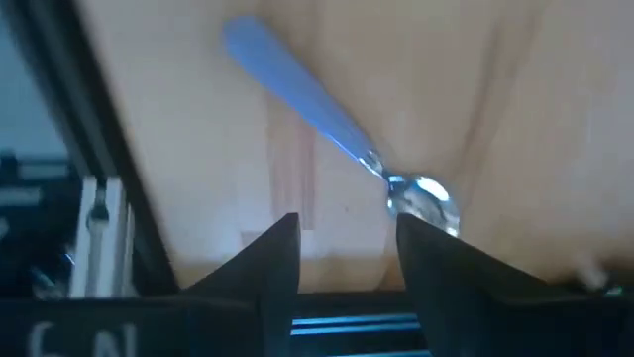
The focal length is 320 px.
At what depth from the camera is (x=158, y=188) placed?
0.175m

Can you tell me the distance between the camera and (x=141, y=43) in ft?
0.438

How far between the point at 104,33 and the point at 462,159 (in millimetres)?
181

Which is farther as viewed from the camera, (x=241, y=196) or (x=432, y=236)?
(x=241, y=196)

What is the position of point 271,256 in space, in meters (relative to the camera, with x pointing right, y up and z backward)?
(-0.011, -0.018, -0.076)

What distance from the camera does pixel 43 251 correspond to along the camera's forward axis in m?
0.200

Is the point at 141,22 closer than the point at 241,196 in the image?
Yes

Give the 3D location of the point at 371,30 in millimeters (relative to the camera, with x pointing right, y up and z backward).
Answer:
(23, 63, -136)

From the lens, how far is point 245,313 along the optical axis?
5.8 cm

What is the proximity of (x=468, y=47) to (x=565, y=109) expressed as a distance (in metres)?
0.069

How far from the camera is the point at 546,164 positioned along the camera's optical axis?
184 mm

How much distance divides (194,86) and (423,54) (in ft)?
0.342

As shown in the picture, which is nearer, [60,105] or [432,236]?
[432,236]

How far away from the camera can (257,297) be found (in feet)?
0.210

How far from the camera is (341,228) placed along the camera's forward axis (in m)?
0.202

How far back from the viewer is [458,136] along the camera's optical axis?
17.0 centimetres

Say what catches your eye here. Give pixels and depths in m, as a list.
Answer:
- blue-handled spoon (327, 125): 0.157 m
